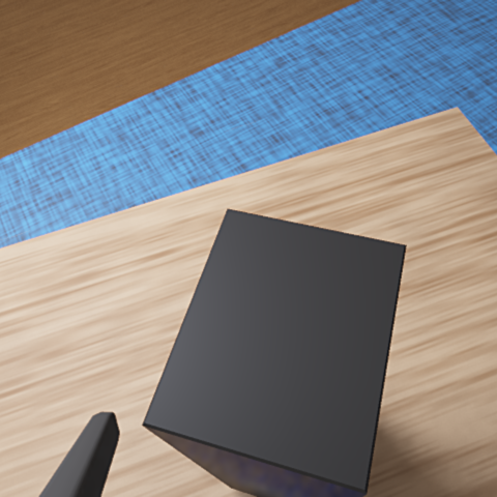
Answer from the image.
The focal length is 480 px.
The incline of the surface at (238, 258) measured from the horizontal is 0 deg.
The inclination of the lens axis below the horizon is 59 deg.
